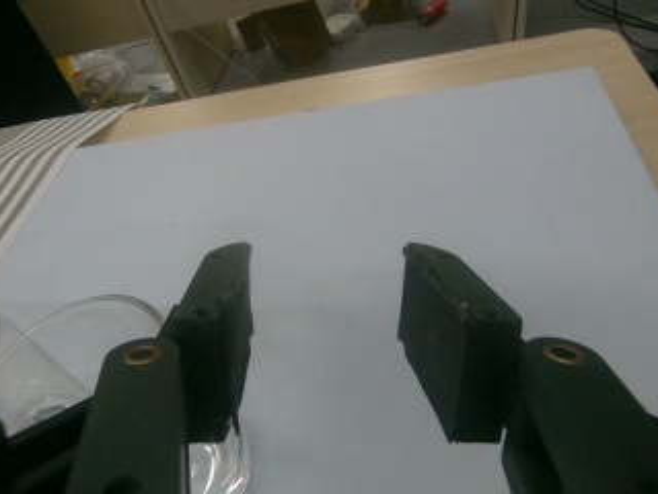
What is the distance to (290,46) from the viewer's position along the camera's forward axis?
72.29 inches

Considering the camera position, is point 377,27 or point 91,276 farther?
point 377,27

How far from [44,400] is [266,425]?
92 millimetres

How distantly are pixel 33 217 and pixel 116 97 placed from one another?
190.0 cm

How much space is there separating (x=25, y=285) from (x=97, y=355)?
182 millimetres

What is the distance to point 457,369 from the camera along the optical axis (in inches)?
2.92

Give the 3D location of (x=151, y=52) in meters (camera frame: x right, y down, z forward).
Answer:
(-0.911, -0.996, 2.207)

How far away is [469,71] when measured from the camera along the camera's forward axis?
0.390 meters

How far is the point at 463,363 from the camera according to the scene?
0.238 ft

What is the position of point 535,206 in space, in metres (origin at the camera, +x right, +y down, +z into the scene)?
(0.111, -0.022, 0.251)

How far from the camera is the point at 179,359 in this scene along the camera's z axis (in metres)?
0.067

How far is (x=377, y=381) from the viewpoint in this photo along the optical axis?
0.667 ft

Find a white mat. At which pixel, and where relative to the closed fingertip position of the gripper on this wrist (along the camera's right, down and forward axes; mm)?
[428,167], offset (64, -57, 177)

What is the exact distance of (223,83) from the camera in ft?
6.418

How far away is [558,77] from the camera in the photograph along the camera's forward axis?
32.1cm

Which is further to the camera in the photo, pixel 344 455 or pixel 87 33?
pixel 87 33

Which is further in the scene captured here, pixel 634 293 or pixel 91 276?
pixel 91 276

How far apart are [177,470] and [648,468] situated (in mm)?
50
